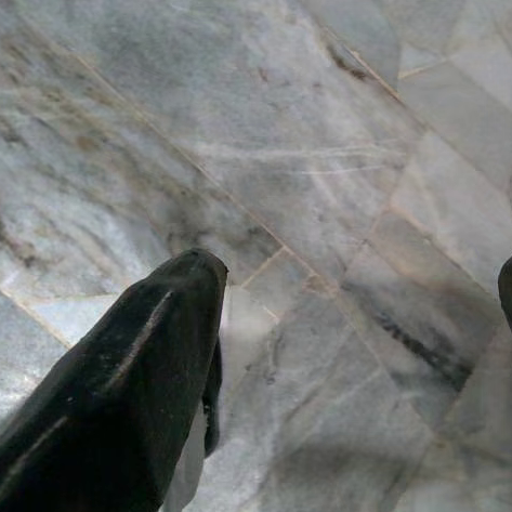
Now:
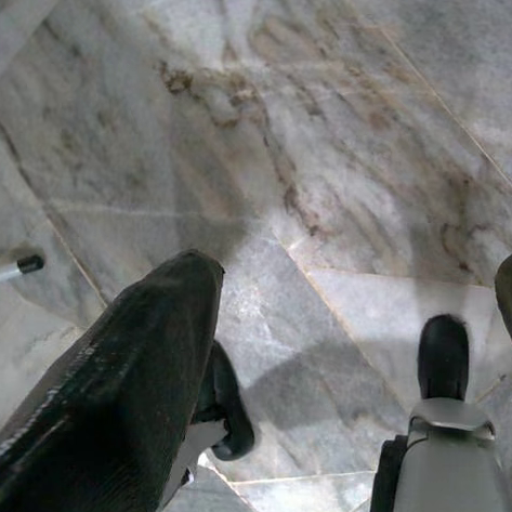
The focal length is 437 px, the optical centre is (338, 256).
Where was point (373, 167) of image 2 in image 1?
[88, 189]
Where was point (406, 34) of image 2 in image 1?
[103, 61]
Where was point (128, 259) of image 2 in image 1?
out of view
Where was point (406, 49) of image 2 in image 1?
[105, 75]
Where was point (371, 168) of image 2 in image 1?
[86, 190]
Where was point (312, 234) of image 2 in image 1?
[28, 265]
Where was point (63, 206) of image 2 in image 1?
out of view
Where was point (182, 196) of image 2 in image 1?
out of view
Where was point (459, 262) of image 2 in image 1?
hidden
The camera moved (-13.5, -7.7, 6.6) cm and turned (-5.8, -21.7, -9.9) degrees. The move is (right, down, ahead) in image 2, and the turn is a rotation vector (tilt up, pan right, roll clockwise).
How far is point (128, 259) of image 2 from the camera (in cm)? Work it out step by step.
Match in image 1: out of view, so can't triangulate
Depth ~ 71.1 cm
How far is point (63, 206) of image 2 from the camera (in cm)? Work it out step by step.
Match in image 1: out of view, so can't triangulate
Depth ~ 73.1 cm
